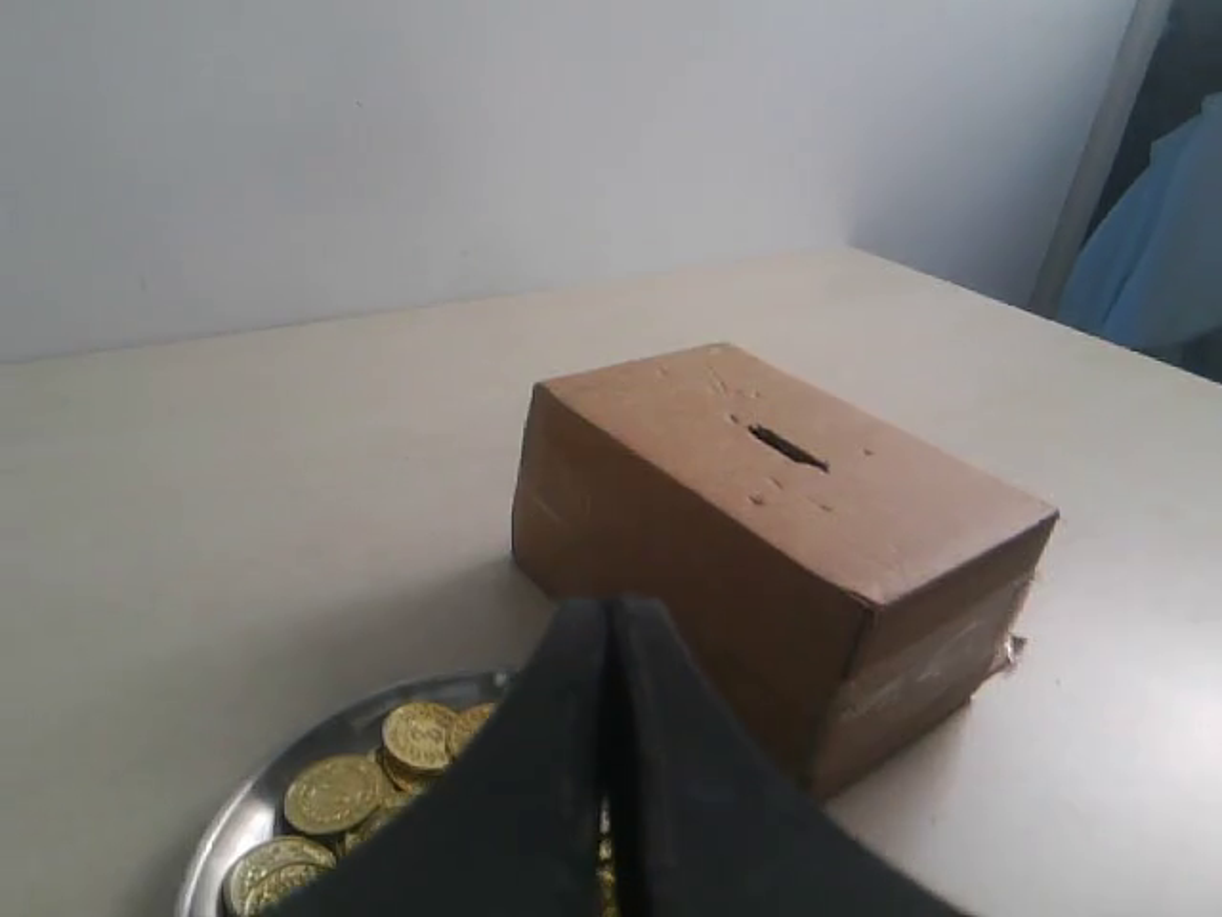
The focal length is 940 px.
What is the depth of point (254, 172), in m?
0.655
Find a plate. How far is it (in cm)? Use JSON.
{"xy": [249, 820], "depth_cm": 31.8}
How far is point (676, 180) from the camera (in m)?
0.895
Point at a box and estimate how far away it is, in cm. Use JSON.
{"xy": [842, 568], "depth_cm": 32.5}
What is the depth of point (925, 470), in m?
0.398
